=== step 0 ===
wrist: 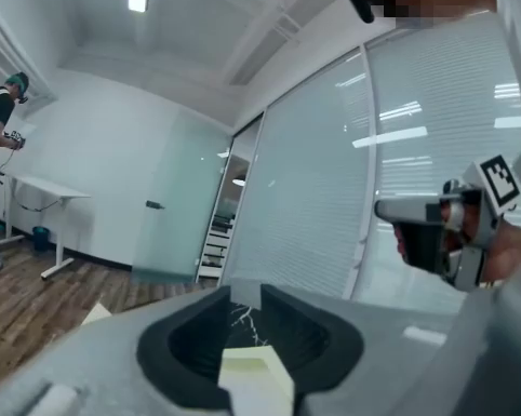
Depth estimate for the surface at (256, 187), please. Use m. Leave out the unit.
1.33
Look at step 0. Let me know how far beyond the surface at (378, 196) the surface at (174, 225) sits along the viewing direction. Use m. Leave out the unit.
1.25
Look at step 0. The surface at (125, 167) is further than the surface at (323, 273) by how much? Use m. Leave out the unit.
0.86
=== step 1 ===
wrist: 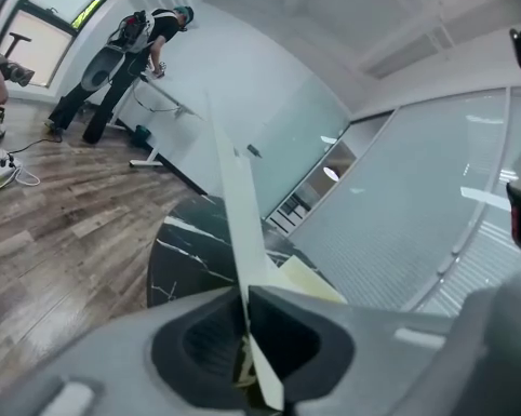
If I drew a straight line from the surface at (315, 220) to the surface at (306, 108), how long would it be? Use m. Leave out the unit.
1.48
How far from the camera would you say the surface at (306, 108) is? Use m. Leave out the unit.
1.90
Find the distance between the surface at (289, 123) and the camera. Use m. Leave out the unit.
1.93
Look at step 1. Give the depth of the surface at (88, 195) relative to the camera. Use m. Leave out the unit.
0.74
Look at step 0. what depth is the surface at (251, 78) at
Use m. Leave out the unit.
2.28
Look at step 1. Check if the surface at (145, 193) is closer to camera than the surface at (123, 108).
yep
